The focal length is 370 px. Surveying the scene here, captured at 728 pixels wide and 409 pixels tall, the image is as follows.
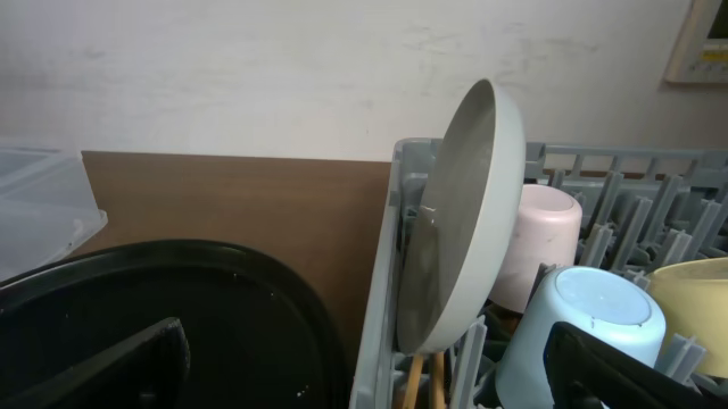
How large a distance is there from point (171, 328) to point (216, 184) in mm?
507

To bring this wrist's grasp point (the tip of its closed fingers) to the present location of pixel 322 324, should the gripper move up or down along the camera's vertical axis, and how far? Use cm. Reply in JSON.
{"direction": "down", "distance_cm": 6.3}

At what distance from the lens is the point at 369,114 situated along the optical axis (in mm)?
595

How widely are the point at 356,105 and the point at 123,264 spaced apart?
0.39m

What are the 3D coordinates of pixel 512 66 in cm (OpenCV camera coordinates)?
(22.1, -20.0, 53.4)

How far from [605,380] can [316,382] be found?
23.0 cm

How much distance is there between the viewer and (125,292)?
1.159ft

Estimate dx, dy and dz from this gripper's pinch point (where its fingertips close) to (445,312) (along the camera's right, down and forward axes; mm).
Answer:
(39, 16, 76)

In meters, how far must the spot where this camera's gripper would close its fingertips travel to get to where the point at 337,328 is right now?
0.21

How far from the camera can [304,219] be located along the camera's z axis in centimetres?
47.0

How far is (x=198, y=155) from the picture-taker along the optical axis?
26.06 inches

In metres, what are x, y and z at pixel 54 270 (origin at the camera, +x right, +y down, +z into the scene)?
(-0.301, 0.066, 0.359)

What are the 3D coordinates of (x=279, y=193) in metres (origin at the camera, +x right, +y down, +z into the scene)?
(-0.117, -0.014, 0.533)

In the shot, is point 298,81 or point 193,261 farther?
point 298,81

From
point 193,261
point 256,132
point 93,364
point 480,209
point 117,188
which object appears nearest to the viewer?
point 93,364

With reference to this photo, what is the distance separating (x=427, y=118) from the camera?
586 mm

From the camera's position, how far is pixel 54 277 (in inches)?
14.07

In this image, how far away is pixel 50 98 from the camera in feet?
2.13

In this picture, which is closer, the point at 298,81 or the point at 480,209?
the point at 480,209

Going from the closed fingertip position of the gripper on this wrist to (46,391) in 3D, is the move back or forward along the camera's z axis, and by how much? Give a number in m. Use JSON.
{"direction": "back", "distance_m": 0.036}

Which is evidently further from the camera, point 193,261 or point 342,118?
point 342,118

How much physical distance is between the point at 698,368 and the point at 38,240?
1.797 ft

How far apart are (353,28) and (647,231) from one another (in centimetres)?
44.8

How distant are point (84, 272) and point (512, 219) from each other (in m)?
0.41

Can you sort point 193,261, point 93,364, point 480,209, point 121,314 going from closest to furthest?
point 93,364
point 480,209
point 121,314
point 193,261

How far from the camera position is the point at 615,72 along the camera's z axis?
0.52 metres

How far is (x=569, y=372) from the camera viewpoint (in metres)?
0.08
